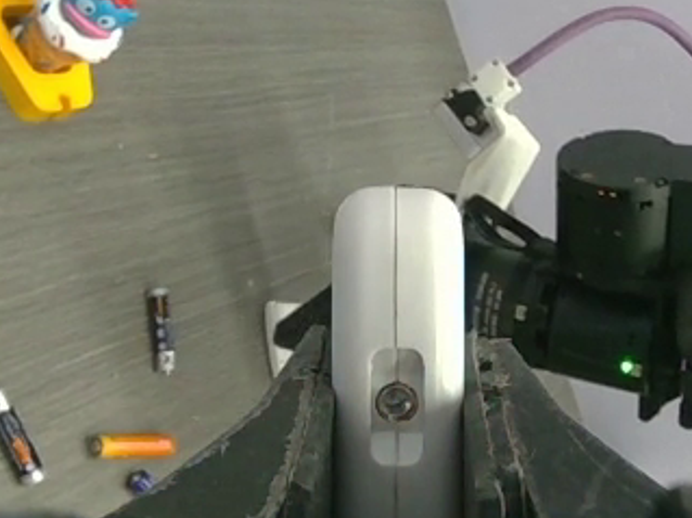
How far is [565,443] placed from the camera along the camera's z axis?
0.306ft

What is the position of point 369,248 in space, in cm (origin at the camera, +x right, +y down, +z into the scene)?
(0.3, -0.1, 12.1)

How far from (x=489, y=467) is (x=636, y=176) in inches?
12.26

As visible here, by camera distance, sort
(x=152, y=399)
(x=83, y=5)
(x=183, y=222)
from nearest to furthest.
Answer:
(x=83, y=5) → (x=152, y=399) → (x=183, y=222)

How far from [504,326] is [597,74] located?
1.508 feet

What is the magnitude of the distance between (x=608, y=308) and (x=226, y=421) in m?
0.212

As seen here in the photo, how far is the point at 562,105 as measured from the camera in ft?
2.774

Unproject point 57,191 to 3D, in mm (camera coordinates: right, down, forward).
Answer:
(-136, -32, 459)

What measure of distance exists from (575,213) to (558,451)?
12.68 inches

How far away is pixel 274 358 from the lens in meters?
0.545

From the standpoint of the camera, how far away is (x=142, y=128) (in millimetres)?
513

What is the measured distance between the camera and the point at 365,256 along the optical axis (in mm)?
121

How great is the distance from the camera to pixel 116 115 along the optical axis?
0.501m

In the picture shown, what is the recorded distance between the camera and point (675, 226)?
0.390 meters

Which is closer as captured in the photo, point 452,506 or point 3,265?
point 452,506

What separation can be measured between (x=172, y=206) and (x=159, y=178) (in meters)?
0.017

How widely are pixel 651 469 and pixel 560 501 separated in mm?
858

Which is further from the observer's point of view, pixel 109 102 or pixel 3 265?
pixel 109 102

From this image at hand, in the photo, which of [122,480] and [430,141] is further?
[430,141]

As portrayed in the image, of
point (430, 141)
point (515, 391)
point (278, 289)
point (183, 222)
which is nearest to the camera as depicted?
point (515, 391)

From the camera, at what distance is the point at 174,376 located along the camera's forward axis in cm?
48.7

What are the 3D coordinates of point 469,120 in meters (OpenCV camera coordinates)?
(0.064, -0.071, 0.476)

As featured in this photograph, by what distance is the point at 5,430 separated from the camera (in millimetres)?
401
